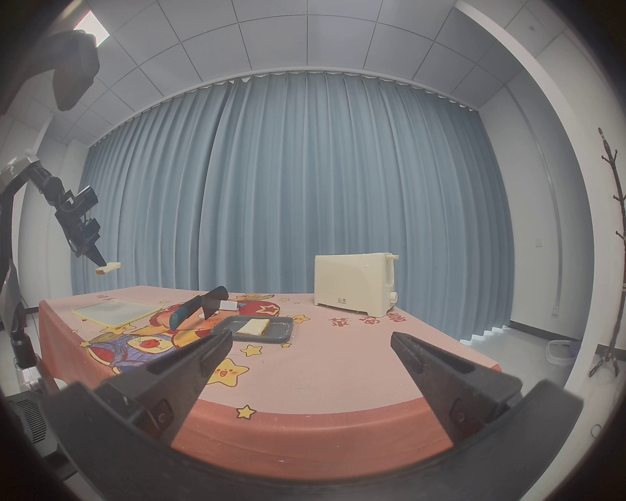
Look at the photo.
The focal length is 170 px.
How far back from the lens is the spot at pixel column 458, row 212, in metres? Answer in a sentence.
Answer: I'd estimate 1.23 m.
How far back from the lens is the spot at pixel column 222, row 130, in metres? Answer in a sentence.
Answer: I'd estimate 1.22 m.
How far back from the lens is the spot at pixel column 292, row 146, in metres? Answer in a sentence.
Answer: I'd estimate 1.25 m.
How far back from the lens is the spot at pixel column 212, row 355, in metres? Answer in a sentence.
Answer: I'd estimate 0.07 m.
